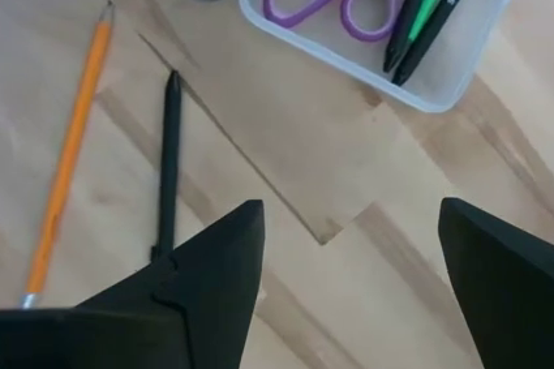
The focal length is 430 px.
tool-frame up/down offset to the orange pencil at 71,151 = Down 3.0 cm
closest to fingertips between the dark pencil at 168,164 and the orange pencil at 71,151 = The dark pencil
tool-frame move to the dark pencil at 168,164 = Left 10.1 cm, down 3.9 cm and forward 13.4 cm
